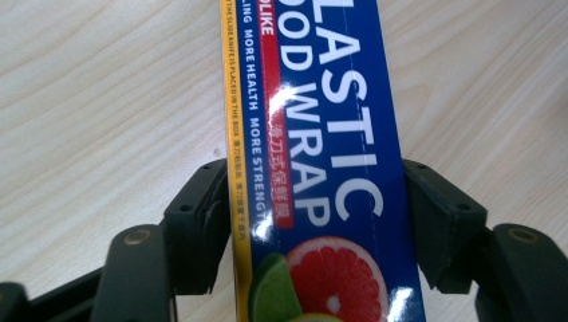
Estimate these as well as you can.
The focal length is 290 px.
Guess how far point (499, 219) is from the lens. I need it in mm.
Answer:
144 mm
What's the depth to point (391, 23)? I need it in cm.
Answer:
15.7 cm
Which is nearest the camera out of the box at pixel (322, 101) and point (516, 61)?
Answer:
the box at pixel (322, 101)
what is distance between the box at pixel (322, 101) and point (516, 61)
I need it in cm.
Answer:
14.3 cm
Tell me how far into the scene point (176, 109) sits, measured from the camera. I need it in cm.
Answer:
13.6 cm
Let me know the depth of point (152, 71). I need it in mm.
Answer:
138 mm
